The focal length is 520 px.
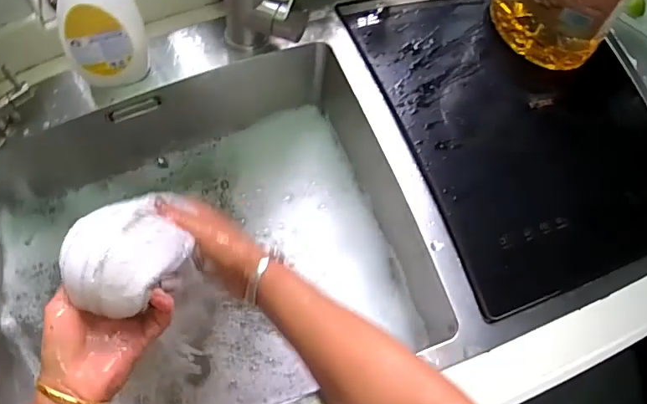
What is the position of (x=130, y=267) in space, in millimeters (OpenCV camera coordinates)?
(-142, 46, 362)

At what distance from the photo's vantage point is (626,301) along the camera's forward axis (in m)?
0.610

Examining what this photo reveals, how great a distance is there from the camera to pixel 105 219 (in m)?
0.395

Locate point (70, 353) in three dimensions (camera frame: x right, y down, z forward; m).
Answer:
(-0.195, 0.113, 0.353)

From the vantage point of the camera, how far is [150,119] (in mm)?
686

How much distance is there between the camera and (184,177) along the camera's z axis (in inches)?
28.88

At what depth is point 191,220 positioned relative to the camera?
47.4 centimetres

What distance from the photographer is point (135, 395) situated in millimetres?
600

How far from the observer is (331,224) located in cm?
68.8

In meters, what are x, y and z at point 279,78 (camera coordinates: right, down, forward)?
(-0.057, -0.171, 0.699)

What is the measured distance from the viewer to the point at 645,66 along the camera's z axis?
2.291ft

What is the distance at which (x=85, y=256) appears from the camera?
0.364m
